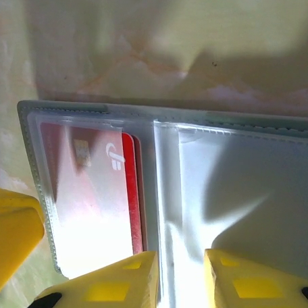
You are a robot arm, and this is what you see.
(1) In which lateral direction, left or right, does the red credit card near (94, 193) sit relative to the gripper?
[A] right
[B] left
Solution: B
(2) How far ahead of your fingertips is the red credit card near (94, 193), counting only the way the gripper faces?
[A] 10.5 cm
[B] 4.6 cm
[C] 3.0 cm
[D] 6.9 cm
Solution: C
